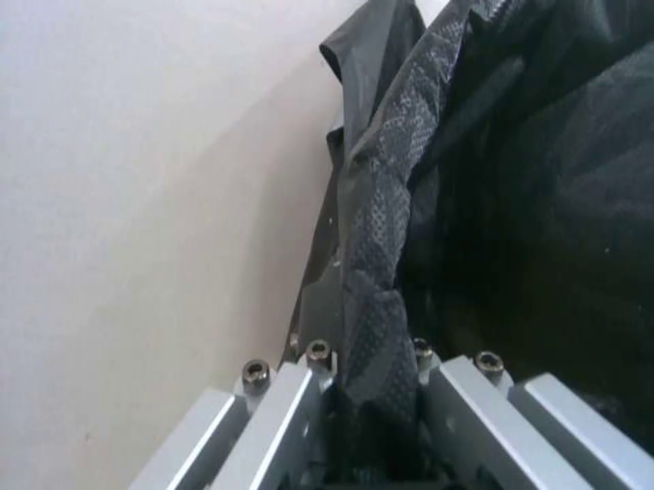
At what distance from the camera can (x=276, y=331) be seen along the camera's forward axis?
0.37 meters

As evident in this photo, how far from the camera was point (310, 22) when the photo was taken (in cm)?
28.4

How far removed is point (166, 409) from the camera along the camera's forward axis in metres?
0.34

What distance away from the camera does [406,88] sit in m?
0.13

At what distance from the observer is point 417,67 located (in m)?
0.13

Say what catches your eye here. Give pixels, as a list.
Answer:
- trash bag (381,259)

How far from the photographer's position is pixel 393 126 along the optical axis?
122 millimetres
